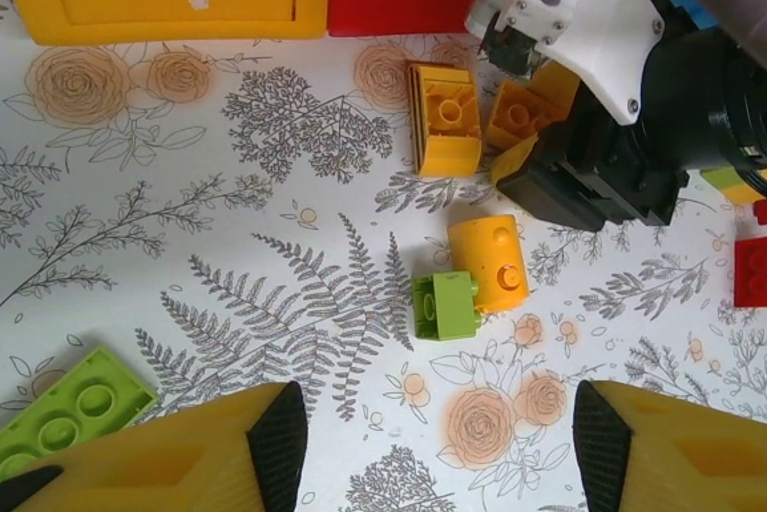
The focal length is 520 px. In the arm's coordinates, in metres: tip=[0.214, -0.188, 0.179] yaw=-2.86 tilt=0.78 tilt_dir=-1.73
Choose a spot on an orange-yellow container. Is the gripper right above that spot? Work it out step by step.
Orange-yellow container: pixel (180, 9)
Where the gripper would land: (301, 366)
Error right in the picture ≈ -0.064 m
Error up in the picture ≈ 0.147 m
Picture right, in the arm's axes = (cos(yaw), sin(yaw)) = (cos(-2.86), sin(-2.86)) = (-0.961, -0.278)
Picture up, in the arm's axes = (-sin(yaw), cos(yaw)) = (0.278, -0.961)
Move = error right × picture right + error up × picture up = -0.064 × (-0.961, -0.278) + 0.147 × (0.278, -0.961) = (0.102, -0.123) m
Target = tip + move = (0.214, -0.188) + (0.102, -0.123) = (0.316, -0.311) m
Length of the move = √(0.102² + (-0.123)²) = 0.160 m
Lined up (within 0.02 m)? 0.160 ≥ 0.02, so no
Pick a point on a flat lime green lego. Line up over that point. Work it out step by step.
Flat lime green lego: pixel (67, 410)
Where the gripper would land: (301, 366)
Error right in the picture ≈ -0.091 m
Error up in the picture ≈ -0.014 m
Picture right, in the arm's axes = (cos(yaw), sin(yaw)) = (cos(-2.86), sin(-2.86)) = (-0.961, -0.278)
Picture up, in the arm's axes = (-sin(yaw), cos(yaw)) = (0.278, -0.961)
Move = error right × picture right + error up × picture up = -0.091 × (-0.961, -0.278) + (-0.014) × (0.278, -0.961) = (0.084, 0.039) m
Target = tip + move = (0.214, -0.188) + (0.084, 0.039) = (0.298, -0.149) m
Length of the move = √(0.084² + 0.039²) = 0.093 m
Lined up to begin with (within 0.02 m)? 0.093 ≥ 0.02, so no
